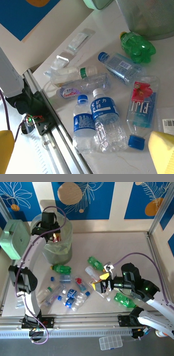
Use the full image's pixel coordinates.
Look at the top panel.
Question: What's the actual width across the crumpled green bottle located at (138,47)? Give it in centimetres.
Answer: 6.0 cm

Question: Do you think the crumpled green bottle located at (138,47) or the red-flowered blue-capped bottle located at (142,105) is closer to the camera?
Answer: the red-flowered blue-capped bottle

